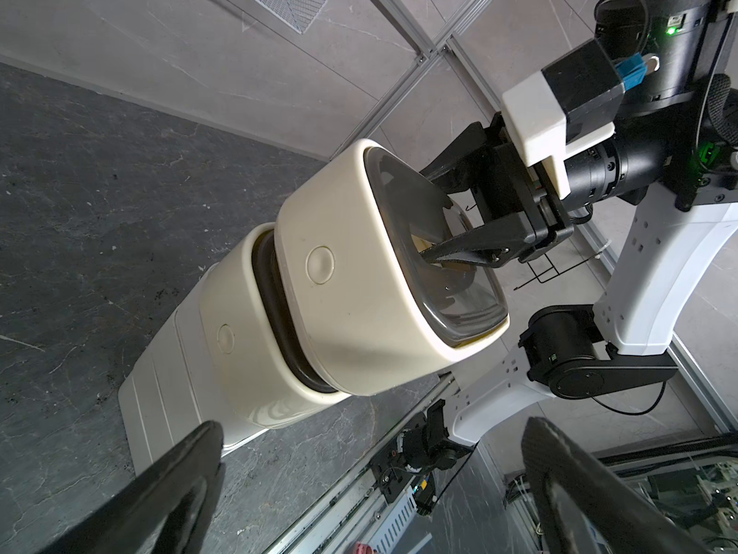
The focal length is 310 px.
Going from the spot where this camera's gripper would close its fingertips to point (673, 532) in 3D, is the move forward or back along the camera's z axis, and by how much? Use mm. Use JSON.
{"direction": "back", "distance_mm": 41}

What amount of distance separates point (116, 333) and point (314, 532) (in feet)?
1.155

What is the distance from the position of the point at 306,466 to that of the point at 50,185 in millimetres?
494

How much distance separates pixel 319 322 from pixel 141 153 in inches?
21.72

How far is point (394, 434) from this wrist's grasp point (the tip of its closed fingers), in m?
0.578

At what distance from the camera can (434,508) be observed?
0.594 m

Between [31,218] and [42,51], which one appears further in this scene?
[42,51]

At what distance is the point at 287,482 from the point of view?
439mm

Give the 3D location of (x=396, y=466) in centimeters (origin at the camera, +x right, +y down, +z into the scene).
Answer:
(5.0, 31.5, 56.4)

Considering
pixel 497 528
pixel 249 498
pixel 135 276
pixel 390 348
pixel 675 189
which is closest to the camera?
pixel 390 348

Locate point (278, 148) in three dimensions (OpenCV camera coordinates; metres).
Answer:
(-0.235, -0.313, 0.801)

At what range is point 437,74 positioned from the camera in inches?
32.61

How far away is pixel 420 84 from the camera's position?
86.2cm

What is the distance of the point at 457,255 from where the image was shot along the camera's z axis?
0.205 meters

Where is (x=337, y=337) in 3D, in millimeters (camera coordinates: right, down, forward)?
(-15, 27, 150)

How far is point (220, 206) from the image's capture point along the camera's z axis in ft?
1.902

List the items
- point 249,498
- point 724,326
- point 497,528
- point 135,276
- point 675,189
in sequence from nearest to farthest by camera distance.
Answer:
point 675,189
point 249,498
point 135,276
point 724,326
point 497,528

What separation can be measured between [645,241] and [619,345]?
4.55 inches

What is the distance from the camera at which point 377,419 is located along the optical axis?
1.986ft

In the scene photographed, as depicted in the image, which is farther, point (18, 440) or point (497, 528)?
point (497, 528)

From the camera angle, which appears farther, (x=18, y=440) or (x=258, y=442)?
(x=258, y=442)

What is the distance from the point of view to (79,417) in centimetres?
32.7

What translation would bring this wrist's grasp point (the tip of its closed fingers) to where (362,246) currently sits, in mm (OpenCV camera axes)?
(-5, -60, 40)

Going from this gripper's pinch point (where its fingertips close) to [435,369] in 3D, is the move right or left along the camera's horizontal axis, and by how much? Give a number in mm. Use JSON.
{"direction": "right", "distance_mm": 29}

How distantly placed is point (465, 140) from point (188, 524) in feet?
0.805

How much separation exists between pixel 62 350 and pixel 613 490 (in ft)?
1.544

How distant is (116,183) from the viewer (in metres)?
0.464
